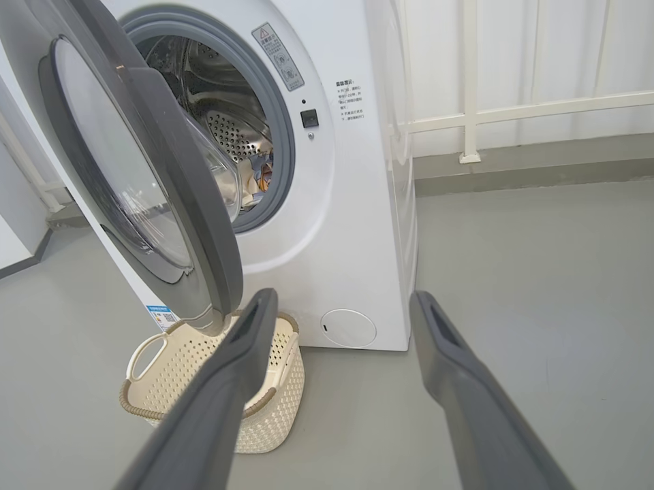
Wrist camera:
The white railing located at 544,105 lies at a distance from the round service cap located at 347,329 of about 92.7 centimetres.
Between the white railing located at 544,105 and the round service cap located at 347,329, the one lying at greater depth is the white railing.
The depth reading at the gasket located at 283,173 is 47.8 centimetres.
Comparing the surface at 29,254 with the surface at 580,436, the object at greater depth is the surface at 29,254.
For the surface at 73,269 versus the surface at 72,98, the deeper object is the surface at 73,269.
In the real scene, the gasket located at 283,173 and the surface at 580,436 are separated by 54.3 centimetres, point to point.
